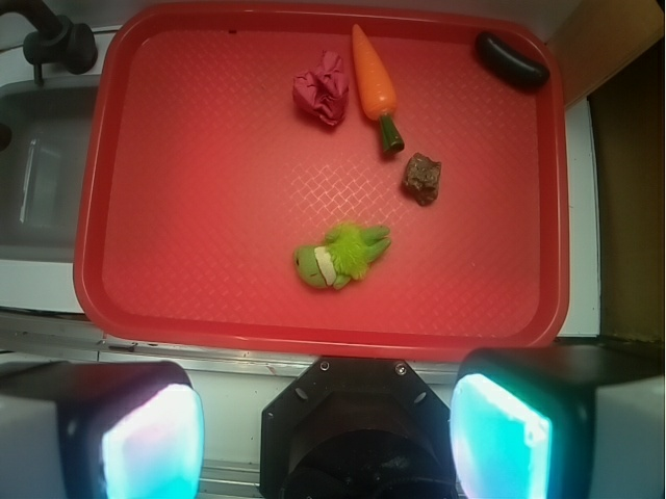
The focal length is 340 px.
Not the length, the width: how wide is the red paper at (322, 90)? Reply in plain English.
Somewhere near 4.4 centimetres.

Straight-line distance, the red paper at (322, 90) to the green stem at (389, 134)? Reply in plain English.
My estimate is 6.5 centimetres.

